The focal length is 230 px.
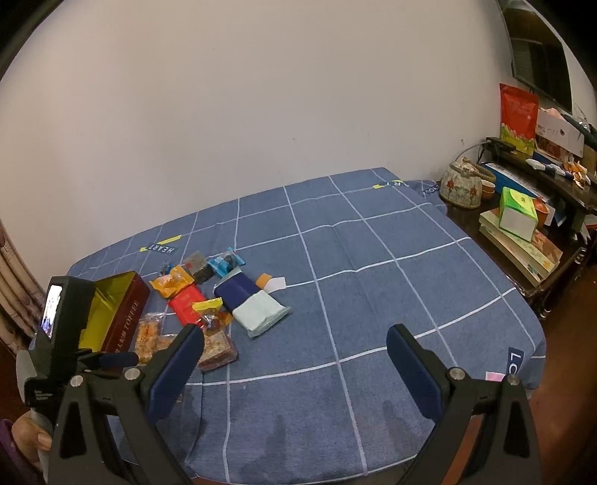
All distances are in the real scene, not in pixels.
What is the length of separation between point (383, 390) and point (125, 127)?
76.7 cm

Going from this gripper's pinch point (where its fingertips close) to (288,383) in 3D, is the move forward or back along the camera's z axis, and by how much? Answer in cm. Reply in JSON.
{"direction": "forward", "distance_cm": 8.8}

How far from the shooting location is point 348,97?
0.476m

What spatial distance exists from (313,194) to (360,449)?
0.506m

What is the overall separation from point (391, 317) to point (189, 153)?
582mm

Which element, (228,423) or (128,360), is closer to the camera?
(228,423)

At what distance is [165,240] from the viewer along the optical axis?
1.734 feet

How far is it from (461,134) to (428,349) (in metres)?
0.747

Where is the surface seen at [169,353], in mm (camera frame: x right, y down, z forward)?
(-51, 39, 78)

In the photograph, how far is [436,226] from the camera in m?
0.356

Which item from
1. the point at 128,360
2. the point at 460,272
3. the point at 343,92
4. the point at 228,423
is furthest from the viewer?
the point at 343,92

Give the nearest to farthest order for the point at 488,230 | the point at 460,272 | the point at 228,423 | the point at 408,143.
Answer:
the point at 228,423, the point at 460,272, the point at 488,230, the point at 408,143

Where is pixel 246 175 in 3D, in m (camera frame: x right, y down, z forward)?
(-0.128, -0.221, 0.573)

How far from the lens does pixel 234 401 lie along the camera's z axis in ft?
0.682

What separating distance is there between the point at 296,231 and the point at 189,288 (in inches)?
8.64

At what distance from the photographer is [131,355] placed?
0.217 m

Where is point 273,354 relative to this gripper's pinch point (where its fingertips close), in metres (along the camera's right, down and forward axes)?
(-0.025, 0.075, 0.119)

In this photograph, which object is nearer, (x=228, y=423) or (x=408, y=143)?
(x=228, y=423)

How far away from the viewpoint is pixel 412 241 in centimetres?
34.3

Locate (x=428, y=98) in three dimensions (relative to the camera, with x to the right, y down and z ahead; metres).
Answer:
(0.401, -0.476, 0.471)

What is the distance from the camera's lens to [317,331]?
261 mm

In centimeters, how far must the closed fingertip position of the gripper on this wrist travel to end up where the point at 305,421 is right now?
13.3

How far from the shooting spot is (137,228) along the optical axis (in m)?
0.603

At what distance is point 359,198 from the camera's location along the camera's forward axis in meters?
0.484

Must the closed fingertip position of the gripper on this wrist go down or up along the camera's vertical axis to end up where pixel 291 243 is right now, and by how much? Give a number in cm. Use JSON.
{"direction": "up", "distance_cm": 6.2}

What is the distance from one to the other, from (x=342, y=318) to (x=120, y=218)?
0.712m

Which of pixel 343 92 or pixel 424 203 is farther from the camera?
pixel 343 92
